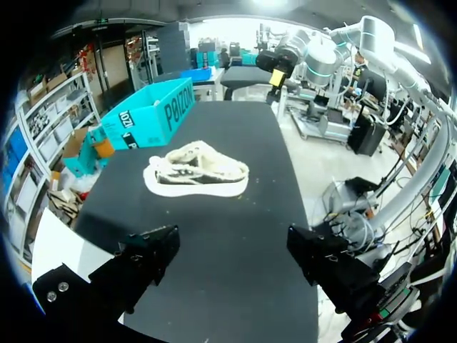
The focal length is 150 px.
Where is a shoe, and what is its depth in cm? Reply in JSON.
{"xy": [191, 169], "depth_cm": 28.8}
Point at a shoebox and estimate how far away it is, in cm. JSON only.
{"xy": [146, 119], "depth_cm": 40.3}
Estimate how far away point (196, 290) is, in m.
0.210
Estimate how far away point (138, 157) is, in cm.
45.6
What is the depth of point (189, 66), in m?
1.326
